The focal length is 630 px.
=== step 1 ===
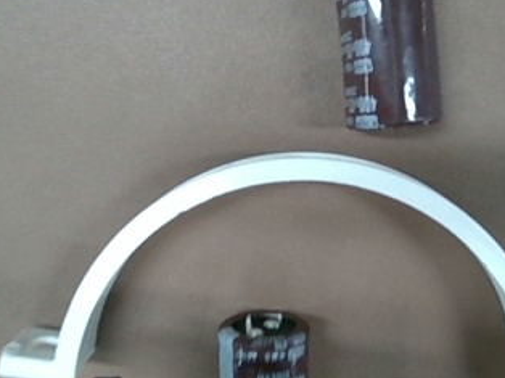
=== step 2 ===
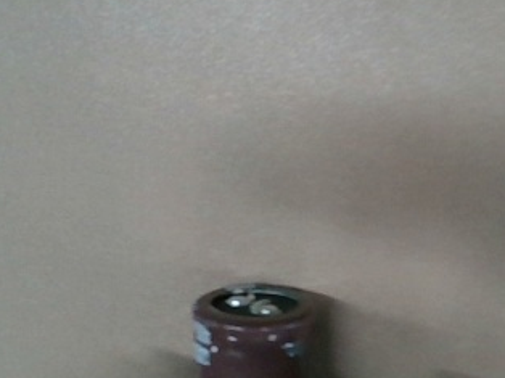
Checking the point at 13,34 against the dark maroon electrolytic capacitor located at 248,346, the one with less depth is the dark maroon electrolytic capacitor located at 248,346.
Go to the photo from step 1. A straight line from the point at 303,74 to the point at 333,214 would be 4.8 centimetres long.
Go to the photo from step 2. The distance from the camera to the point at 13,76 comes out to 17.6 centimetres.
